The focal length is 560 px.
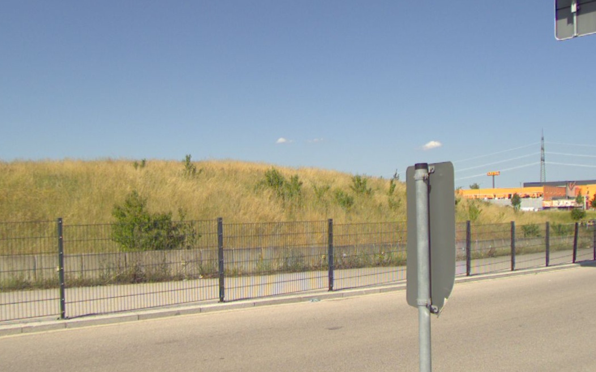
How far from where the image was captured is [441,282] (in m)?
12.7

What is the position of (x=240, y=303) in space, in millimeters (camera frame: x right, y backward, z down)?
(-909, -8779, 1804)

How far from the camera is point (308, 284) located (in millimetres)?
12185

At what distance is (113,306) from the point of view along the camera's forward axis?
8911 mm

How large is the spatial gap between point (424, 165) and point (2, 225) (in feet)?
52.3

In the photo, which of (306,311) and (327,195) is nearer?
(306,311)

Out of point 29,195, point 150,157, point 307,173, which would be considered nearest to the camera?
point 29,195

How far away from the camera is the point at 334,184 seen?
3481 cm

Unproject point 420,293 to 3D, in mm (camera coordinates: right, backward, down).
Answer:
(2346, -10937, 1994)

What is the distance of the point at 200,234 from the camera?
19.2 meters

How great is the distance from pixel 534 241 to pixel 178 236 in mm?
21103

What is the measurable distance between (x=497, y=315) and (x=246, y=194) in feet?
61.0

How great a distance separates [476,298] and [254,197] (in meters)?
15.1

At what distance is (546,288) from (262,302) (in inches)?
261

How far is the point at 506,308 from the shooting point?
30.4 feet

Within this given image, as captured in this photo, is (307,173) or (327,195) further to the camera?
(307,173)

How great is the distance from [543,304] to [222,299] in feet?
18.2

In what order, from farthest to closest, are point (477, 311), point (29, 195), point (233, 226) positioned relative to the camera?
point (233, 226) → point (29, 195) → point (477, 311)

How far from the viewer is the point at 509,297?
35.0 ft

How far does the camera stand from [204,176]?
27887 millimetres

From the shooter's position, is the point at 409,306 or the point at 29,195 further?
the point at 29,195

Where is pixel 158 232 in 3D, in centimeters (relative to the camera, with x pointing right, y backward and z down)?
(-374, -1478, 119)

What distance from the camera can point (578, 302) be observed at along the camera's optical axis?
10.4 meters
